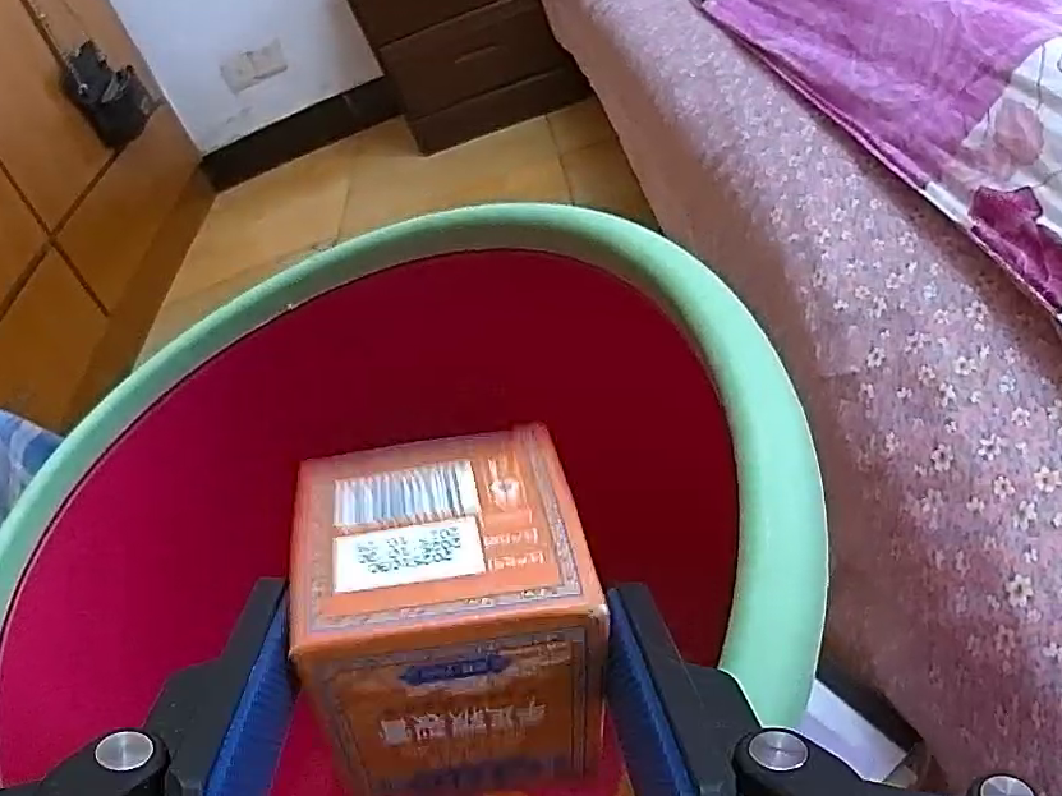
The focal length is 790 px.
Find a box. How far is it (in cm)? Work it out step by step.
Pixel: (444, 620)
Opposite edges: (289, 644), (603, 596)
Size in pixels = √((603 − 289)² + (644 − 596)²) = 318 px
Actual size ≈ 4.2 cm
Depth = focal length × actual size ÷ size in pixels = 790 × 4.2 ÷ 318 = 10.4 cm
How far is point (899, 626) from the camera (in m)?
0.304
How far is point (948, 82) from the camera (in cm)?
34.0
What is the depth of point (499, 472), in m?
0.118
